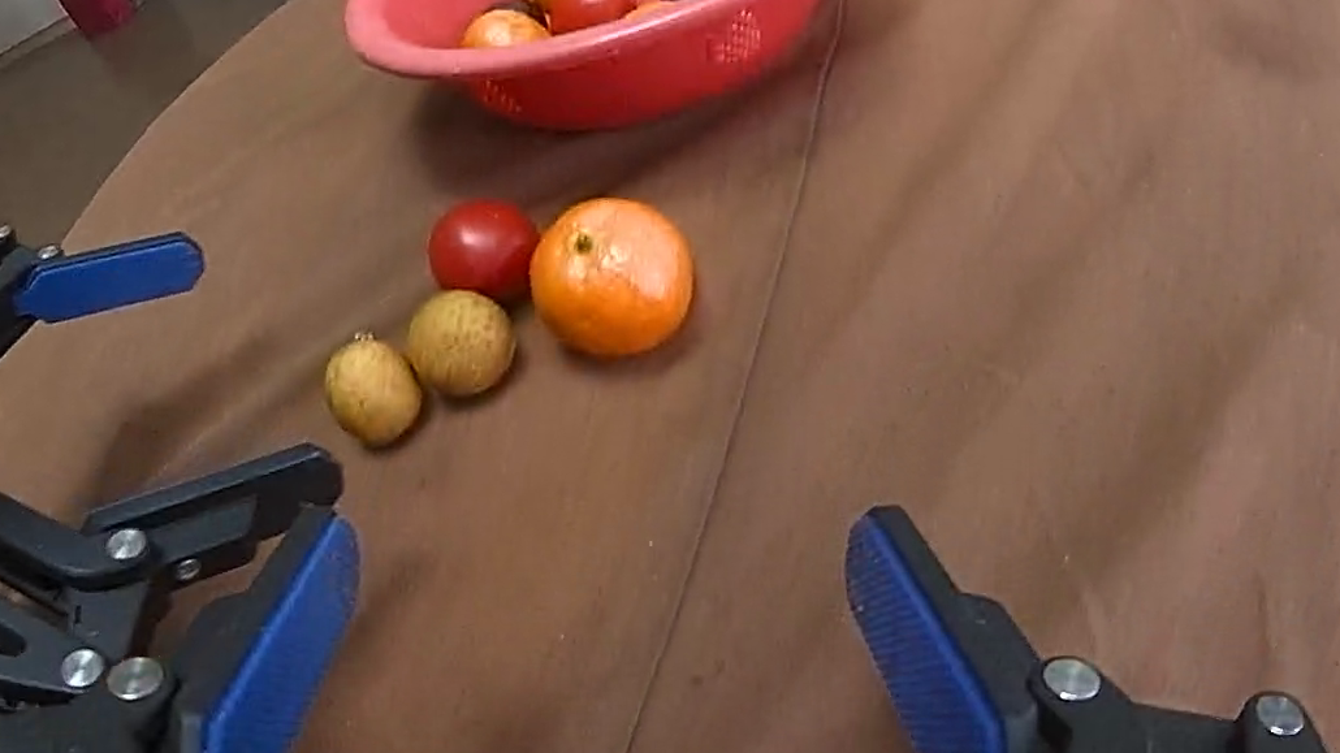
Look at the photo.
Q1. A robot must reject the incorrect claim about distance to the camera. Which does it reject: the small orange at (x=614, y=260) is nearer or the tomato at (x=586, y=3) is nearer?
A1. The tomato is nearer

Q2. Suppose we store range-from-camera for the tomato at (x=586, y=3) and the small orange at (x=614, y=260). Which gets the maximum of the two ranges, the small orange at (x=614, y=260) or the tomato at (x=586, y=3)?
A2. The tomato

